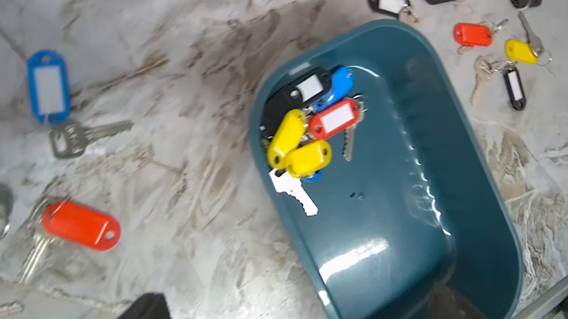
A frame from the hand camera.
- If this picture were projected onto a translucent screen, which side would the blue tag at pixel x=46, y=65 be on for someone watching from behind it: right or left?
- Right
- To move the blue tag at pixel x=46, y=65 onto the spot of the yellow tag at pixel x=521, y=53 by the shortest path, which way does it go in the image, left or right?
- Right
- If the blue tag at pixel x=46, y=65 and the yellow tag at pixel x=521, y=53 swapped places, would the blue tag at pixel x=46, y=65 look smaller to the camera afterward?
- Yes
